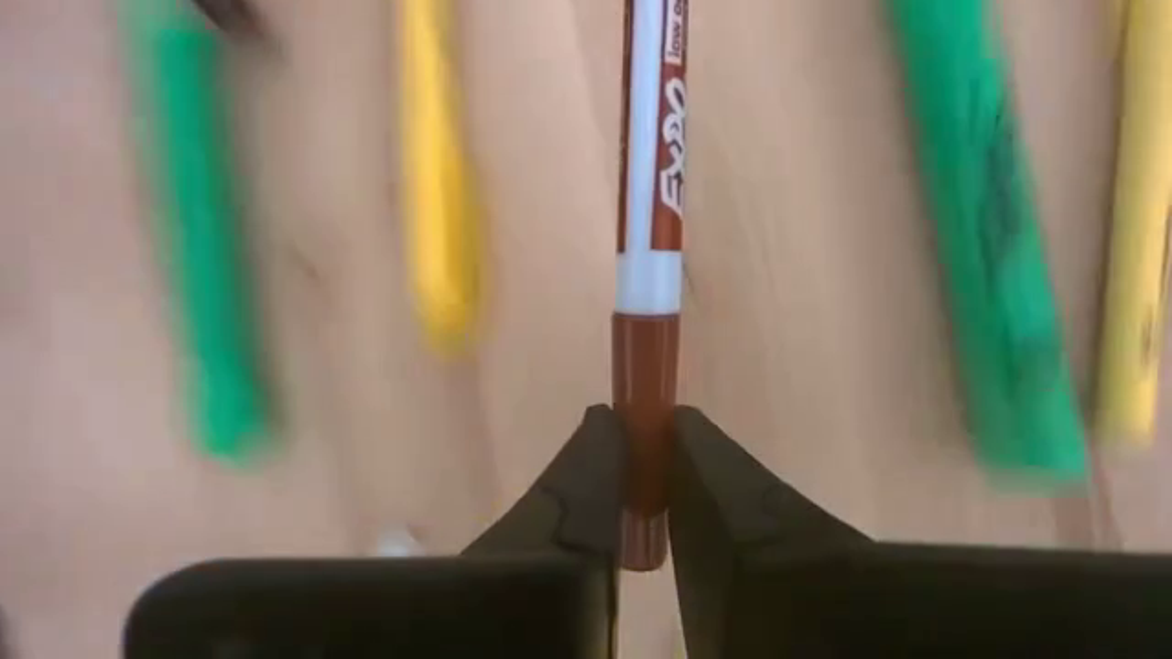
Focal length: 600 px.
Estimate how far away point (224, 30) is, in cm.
16.5
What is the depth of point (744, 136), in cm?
14.4
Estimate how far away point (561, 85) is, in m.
0.152
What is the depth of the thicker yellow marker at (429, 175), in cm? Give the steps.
Actual size ≈ 1.6 cm
Endpoints: (404, 177), (468, 173)
Size in the image = sqrt((468 - 404)^2 + (177 - 173)^2) = 64 px
Depth = focal length * actual size / size in the image = 600 * 1.6 / 64 = 15.0 cm
